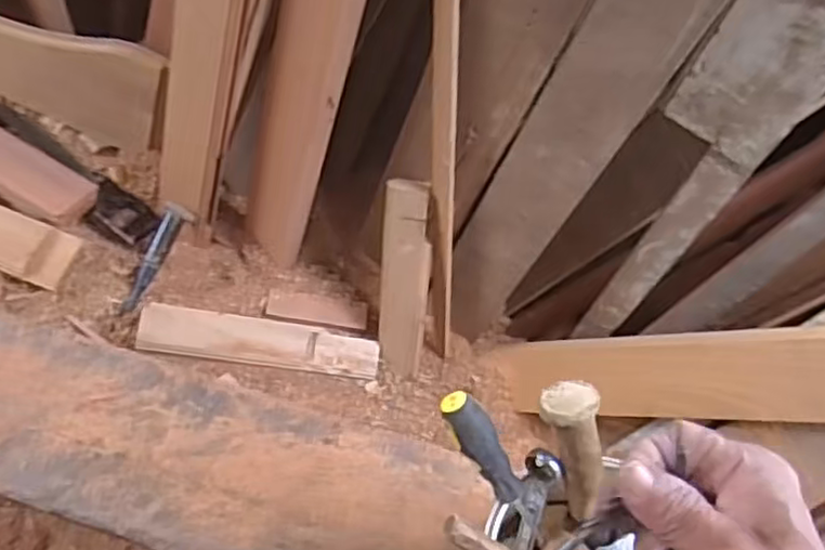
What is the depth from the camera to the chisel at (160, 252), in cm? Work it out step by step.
Edges: (184, 209), (120, 313)
True size across the view: about 18.7 cm
Size in pixels = sqrt((184 - 120)^2 + (313 - 209)^2) = 122 px
Focal length: about 740 px
Depth = focal length * true size / size in pixels = 740 * 18.7 / 122 = 113.4 cm
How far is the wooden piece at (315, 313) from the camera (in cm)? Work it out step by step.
Edges: (264, 300), (367, 317)
True size across the view: about 16.9 cm
Size in pixels = sqrt((367 - 264)^2 + (317 - 300)^2) = 104 px
Depth = focal length * true size / size in pixels = 740 * 16.9 / 104 = 120.2 cm
